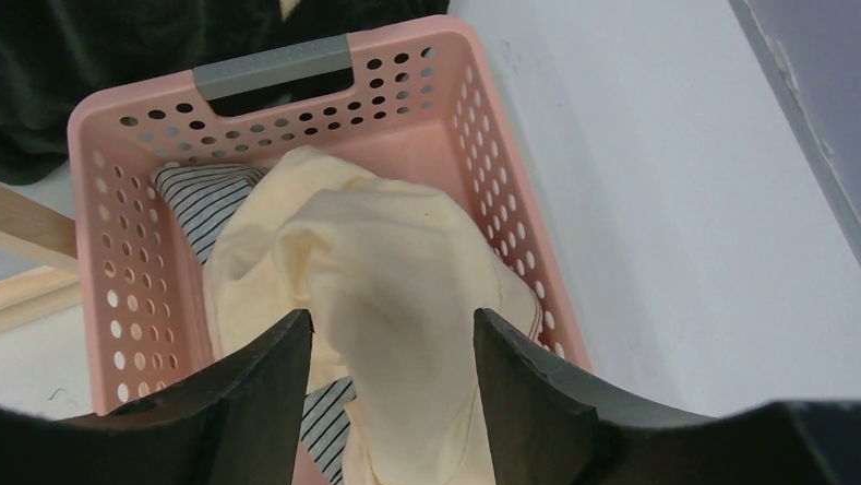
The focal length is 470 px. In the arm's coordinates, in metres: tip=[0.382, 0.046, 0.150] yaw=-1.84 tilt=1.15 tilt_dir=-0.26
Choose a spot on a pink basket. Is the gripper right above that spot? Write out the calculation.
Pink basket: pixel (274, 68)
Spot straight below the gripper: (392, 327)
Gap right in the image ≈ -0.060 m
Gap up in the image ≈ 0.133 m
Image right, in the arm's axes = (cos(yaw), sin(yaw)) = (cos(-1.84), sin(-1.84)) = (-0.266, -0.964)
Image up, in the arm's axes = (-sin(yaw), cos(yaw)) = (0.964, -0.266)
Move = gap right × image right + gap up × image up = -0.060 × (-0.266, -0.964) + 0.133 × (0.964, -0.266) = (0.144, 0.022) m
Goal = tip + move = (0.382, 0.046) + (0.144, 0.022) = (0.526, 0.068) m
Length of the move = √(0.144² + 0.022²) = 0.146 m
Lined up (within 0.02 m)? 0.146 ≥ 0.02, so no
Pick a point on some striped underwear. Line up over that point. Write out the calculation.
Striped underwear: pixel (208, 197)
Spot straight below the gripper: (392, 327)
Gap right in the image ≈ -0.103 m
Gap up in the image ≈ 0.081 m
Image right, in the arm's axes = (cos(yaw), sin(yaw)) = (cos(-1.84), sin(-1.84)) = (-0.266, -0.964)
Image up, in the arm's axes = (-sin(yaw), cos(yaw)) = (0.964, -0.266)
Move = gap right × image right + gap up × image up = -0.103 × (-0.266, -0.964) + 0.081 × (0.964, -0.266) = (0.105, 0.078) m
Goal = tip + move = (0.382, 0.046) + (0.105, 0.078) = (0.487, 0.124) m
Length of the move = √(0.105² + 0.078²) = 0.131 m
Already lined up (within 0.02 m)? 0.131 ≥ 0.02, so no
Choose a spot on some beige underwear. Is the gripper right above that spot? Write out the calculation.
Beige underwear: pixel (372, 262)
Spot straight below the gripper: (392, 327)
Gap right in the image ≈ -0.006 m
Gap up in the image ≈ 0.023 m
Image right, in the arm's axes = (cos(yaw), sin(yaw)) = (cos(-1.84), sin(-1.84)) = (-0.266, -0.964)
Image up, in the arm's axes = (-sin(yaw), cos(yaw)) = (0.964, -0.266)
Move = gap right × image right + gap up × image up = -0.006 × (-0.266, -0.964) + 0.023 × (0.964, -0.266) = (0.024, 0.000) m
Goal = tip + move = (0.382, 0.046) + (0.024, 0.000) = (0.406, 0.046) m
Length of the move = √(0.024² + 0.000²) = 0.024 m
Lined up (within 0.02 m)? 0.024 ≥ 0.02, so no
